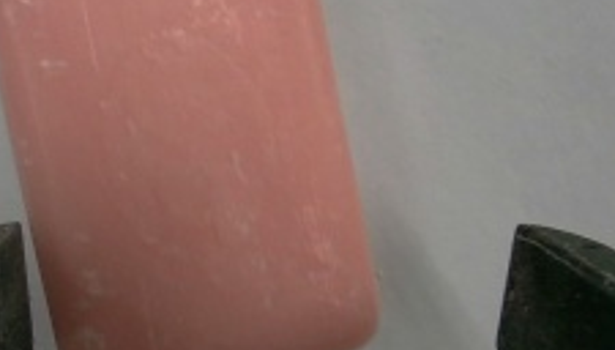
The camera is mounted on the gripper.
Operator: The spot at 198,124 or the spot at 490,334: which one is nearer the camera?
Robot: The spot at 198,124
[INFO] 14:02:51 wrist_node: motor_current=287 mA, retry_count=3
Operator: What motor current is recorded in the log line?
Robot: 287 mA
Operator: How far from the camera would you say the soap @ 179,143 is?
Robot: 8.7 centimeters
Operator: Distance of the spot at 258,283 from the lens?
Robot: 8.9 centimeters
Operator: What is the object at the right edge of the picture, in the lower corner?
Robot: It appears to be one of the dark fingers of the gripper.
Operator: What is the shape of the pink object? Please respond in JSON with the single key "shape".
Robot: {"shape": "rectangular with rounded corners"}
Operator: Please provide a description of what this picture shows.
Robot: The picture shows a pink, rounded rectangular object with pale scuff marks on a plain grey surface, with dark gripper fingers visible at the lower left and lower right edges.
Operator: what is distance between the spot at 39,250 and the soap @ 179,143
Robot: 2.5 centimeters
